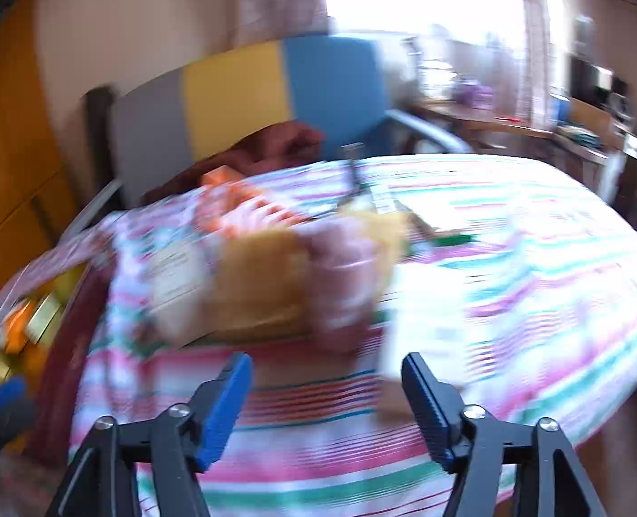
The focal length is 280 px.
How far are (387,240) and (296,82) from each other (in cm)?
91.8

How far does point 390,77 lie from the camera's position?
3.562 ft

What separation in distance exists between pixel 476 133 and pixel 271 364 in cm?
116.8

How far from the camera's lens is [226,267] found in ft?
0.66

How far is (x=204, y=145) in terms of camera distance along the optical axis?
905mm

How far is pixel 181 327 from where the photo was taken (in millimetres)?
205

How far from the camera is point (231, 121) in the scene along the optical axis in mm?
881

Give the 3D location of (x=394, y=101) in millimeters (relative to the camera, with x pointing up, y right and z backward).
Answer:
(766, 359, -1152)

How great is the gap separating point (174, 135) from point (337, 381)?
3.435ft

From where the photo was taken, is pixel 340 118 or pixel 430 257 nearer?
pixel 430 257

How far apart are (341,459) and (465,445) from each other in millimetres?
110

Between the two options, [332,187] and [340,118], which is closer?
[332,187]

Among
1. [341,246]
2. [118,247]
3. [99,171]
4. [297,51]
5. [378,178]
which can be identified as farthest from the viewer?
[99,171]

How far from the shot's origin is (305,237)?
0.17 meters

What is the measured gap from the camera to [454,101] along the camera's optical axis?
1.11 meters

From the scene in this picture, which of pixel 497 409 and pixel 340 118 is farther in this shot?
pixel 340 118

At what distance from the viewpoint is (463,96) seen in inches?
42.12

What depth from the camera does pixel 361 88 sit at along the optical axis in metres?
0.89

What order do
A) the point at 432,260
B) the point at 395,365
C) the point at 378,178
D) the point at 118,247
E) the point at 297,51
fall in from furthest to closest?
the point at 297,51 → the point at 378,178 → the point at 118,247 → the point at 432,260 → the point at 395,365

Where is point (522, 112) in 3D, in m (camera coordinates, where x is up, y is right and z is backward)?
(0.819, 1.080, -1.029)

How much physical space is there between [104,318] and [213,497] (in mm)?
251

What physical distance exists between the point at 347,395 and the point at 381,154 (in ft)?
3.29

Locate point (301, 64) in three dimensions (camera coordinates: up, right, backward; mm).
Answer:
(709, -65, -829)
